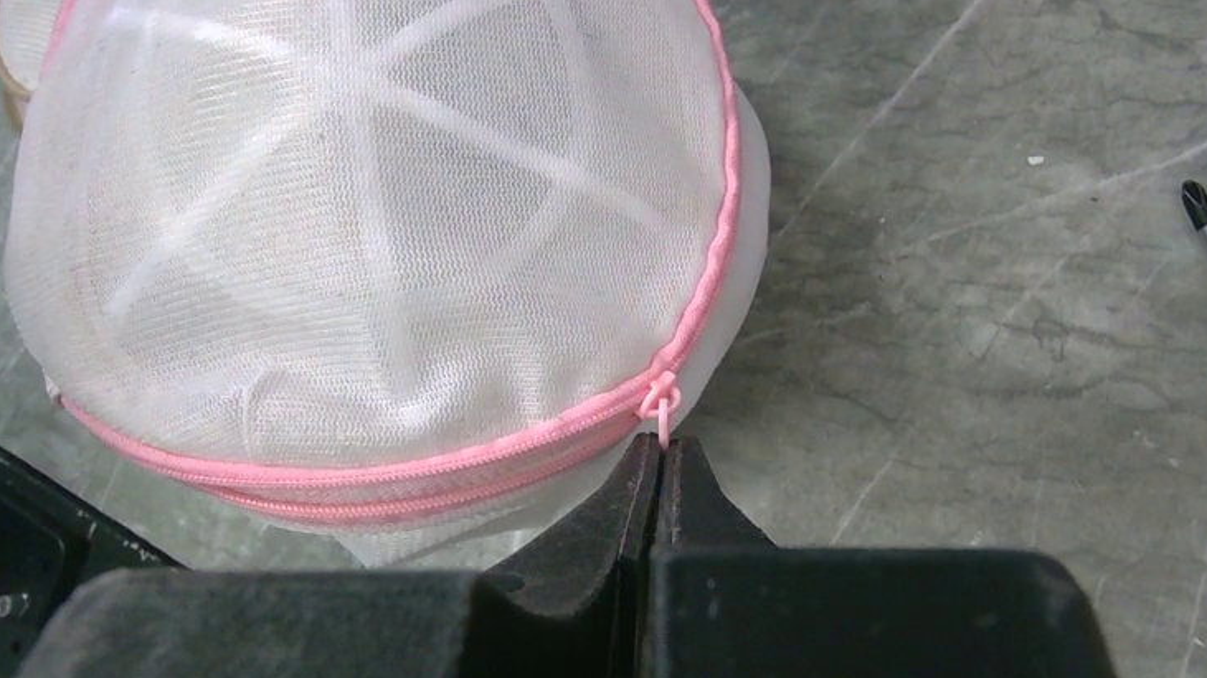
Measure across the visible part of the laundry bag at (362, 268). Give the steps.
Physical size ≈ 15.4 cm
Edge pixels: (5, 268), (760, 268)
Size in the image = 760 - 5 = 755 px
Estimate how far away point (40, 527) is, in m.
0.343
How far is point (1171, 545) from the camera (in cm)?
19.1
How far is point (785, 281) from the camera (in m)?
0.240
